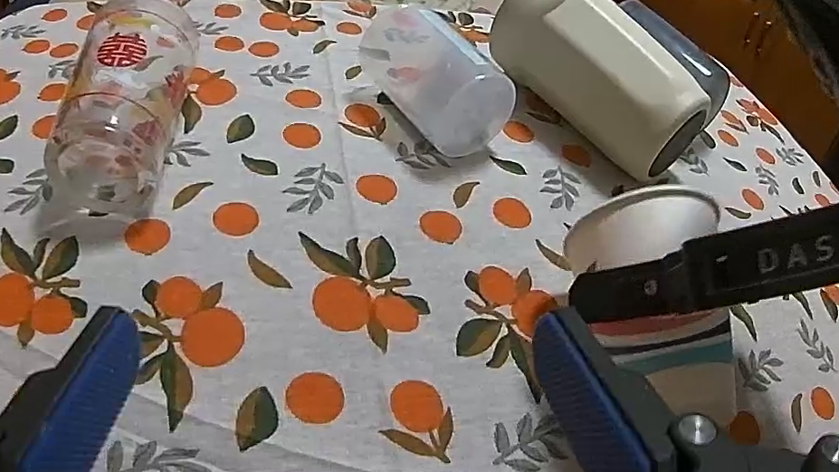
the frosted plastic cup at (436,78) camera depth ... 28.3 cm
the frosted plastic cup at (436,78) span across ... 5.2 cm
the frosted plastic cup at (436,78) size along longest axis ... 9.8 cm
